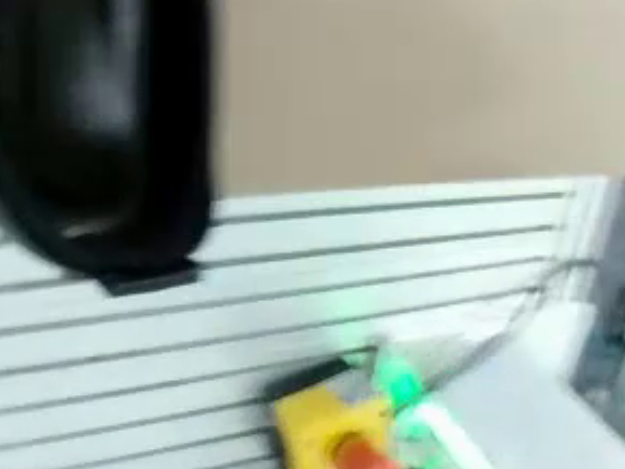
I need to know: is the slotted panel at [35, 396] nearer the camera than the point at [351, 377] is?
Yes
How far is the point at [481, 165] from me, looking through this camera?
About 38.6 centimetres
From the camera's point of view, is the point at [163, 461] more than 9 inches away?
Yes
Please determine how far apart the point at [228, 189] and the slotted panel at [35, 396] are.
About 24.1 centimetres
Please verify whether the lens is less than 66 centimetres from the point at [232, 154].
Yes
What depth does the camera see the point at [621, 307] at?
About 234.4 centimetres
